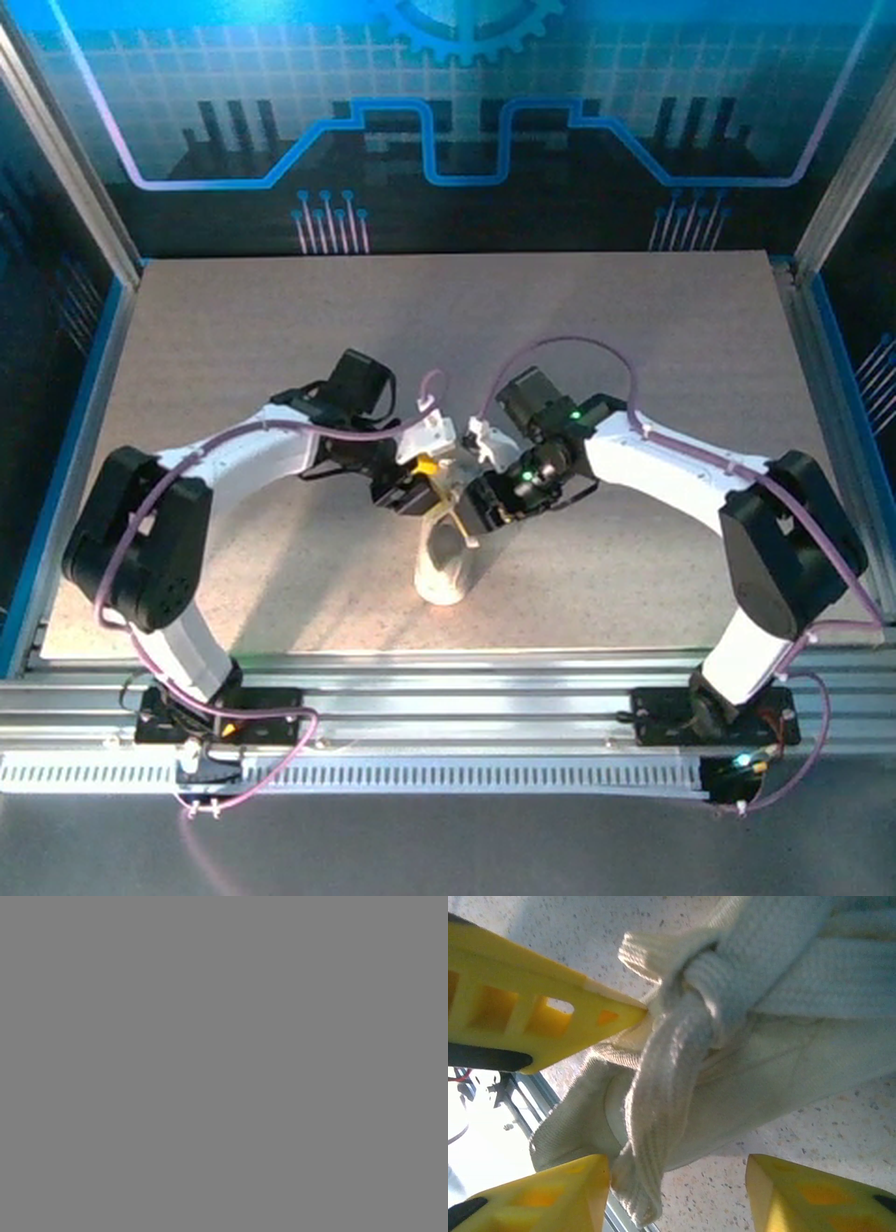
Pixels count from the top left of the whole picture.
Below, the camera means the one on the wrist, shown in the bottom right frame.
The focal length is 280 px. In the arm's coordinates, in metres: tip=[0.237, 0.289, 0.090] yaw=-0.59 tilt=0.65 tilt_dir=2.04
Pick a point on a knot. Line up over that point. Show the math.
Knot: at (707, 974)
Where the gripper would land: (677, 1168)
Error right in the image ≈ 0.019 m
Error up in the image ≈ 0.060 m
Image right, in the arm's axes = (cos(yaw), sin(yaw)) = (cos(-0.59), sin(-0.59)) = (0.831, -0.556)
Image up, in the arm's axes = (-sin(yaw), cos(yaw)) = (0.556, 0.831)
Move = error right × image right + error up × image up = 0.019 × (0.831, -0.556) + 0.060 × (0.556, 0.831) = (0.049, 0.039) m
Goal = tip + move = (0.237, 0.289) + (0.049, 0.039) = (0.286, 0.328) m
Distance to move = √(0.049² + 0.039²) = 0.063 m
Lined up already (within 0.02 m)? 0.063 ≥ 0.02, so no
